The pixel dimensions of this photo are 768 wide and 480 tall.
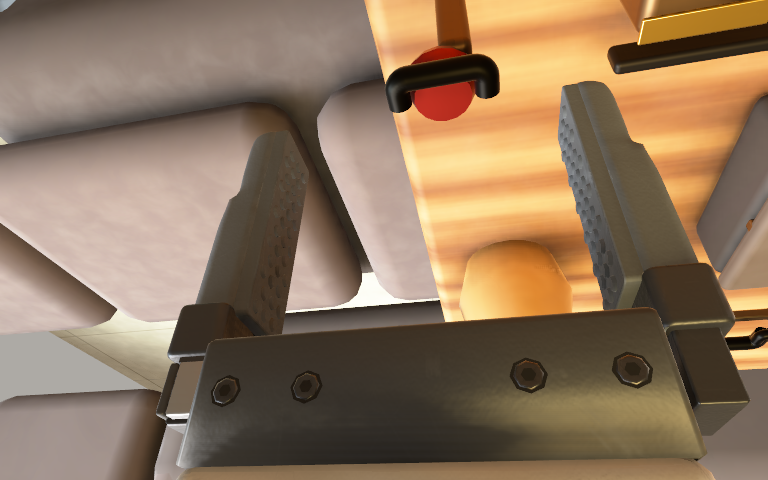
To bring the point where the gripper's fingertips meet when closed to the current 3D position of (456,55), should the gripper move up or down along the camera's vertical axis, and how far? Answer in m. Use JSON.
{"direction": "up", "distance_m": 0.045}

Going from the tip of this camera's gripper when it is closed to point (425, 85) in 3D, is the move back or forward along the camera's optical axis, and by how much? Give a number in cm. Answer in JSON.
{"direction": "forward", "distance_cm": 6.1}

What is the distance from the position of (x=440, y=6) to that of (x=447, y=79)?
5.3cm

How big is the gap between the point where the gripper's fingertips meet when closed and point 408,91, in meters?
0.072

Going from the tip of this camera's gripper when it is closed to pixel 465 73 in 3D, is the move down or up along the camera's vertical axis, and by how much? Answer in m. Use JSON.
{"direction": "up", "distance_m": 0.035}

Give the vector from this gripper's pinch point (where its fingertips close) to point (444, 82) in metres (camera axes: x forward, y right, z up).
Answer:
(0.060, 0.013, 0.033)

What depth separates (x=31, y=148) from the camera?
0.738 meters

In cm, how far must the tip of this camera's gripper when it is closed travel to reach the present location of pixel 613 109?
4.6

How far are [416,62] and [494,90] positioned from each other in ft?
0.111

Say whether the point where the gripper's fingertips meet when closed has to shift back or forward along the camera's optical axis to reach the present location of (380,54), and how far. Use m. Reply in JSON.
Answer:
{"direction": "forward", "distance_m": 0.162}

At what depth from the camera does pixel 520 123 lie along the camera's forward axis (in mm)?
321

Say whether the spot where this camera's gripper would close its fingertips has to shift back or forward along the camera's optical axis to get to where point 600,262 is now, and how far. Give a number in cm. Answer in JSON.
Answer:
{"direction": "back", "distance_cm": 3.3}

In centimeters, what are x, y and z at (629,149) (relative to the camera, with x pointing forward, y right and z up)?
(9.7, 5.0, 1.8)

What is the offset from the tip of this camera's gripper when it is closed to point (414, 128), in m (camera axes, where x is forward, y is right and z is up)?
(0.200, 0.011, 0.048)

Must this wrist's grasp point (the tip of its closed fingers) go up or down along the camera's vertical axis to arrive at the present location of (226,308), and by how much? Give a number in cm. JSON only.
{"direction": "down", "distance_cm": 4.2}

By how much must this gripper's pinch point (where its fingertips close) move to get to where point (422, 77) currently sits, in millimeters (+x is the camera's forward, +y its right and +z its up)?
(59, 5, 35)

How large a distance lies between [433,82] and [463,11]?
0.048m

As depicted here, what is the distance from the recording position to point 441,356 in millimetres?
68

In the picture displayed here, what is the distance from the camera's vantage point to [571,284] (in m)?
0.482

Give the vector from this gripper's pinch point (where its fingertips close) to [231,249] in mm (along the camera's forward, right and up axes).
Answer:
(-23, -43, -30)
